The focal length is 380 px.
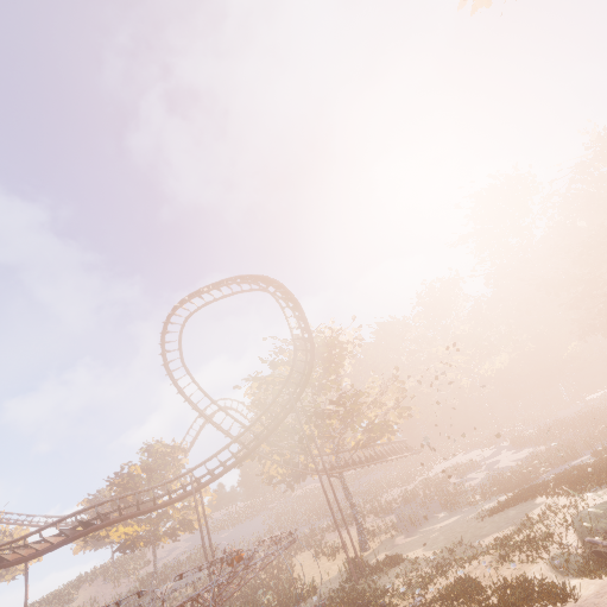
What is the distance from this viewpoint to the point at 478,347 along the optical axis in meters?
55.4

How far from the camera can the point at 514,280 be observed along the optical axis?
59.5 m

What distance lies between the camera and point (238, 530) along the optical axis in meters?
61.2

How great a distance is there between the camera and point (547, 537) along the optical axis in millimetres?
12848

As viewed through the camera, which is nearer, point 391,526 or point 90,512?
point 391,526

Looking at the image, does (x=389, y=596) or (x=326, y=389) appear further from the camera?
(x=326, y=389)

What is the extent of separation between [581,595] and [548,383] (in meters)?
59.2

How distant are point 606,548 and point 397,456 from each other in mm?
29802

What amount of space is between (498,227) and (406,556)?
60339mm

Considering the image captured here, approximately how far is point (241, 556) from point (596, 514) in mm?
12275

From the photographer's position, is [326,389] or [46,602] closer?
[326,389]

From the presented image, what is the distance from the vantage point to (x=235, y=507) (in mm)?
76970

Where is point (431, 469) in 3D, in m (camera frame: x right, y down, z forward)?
(19.00, 24.48, 54.64)

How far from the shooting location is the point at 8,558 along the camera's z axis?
22199 mm

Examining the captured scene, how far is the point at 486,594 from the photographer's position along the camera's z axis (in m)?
11.1

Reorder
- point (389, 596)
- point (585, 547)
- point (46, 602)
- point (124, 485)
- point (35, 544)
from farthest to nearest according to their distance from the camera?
point (46, 602) → point (124, 485) → point (35, 544) → point (389, 596) → point (585, 547)

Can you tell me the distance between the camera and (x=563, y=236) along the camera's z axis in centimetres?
5144

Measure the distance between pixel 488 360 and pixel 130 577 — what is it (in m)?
64.2

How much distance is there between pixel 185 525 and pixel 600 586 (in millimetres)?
39732

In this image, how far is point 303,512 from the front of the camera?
5780 centimetres

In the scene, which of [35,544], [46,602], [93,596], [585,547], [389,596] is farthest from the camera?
[46,602]

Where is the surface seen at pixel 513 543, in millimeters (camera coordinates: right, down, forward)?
(7861, 8945, 13647)

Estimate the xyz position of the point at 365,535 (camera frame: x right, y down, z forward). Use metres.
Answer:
(5.30, 19.53, 31.67)
